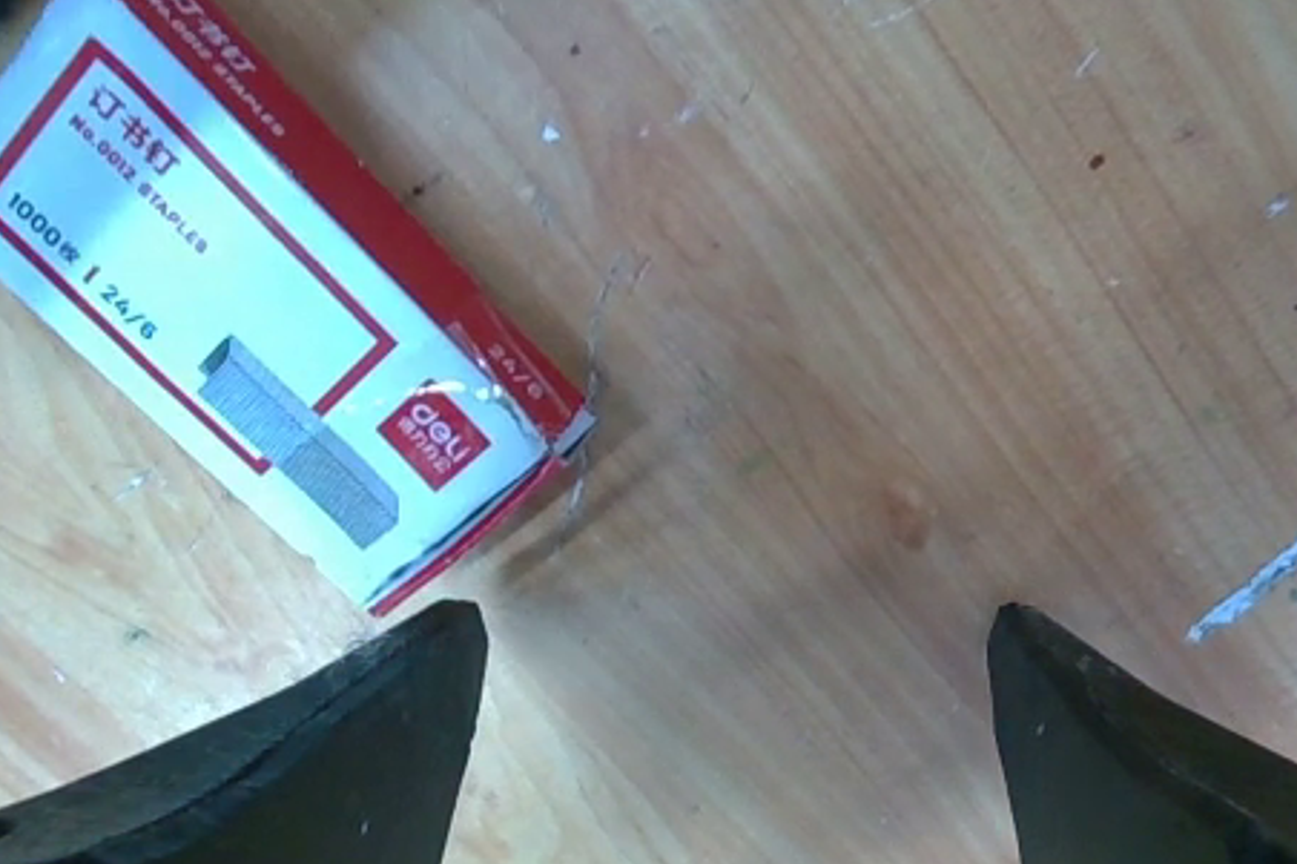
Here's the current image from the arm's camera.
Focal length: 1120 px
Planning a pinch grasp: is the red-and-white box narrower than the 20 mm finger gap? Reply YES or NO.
NO
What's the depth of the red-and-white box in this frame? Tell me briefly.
Estimated at 119 mm.
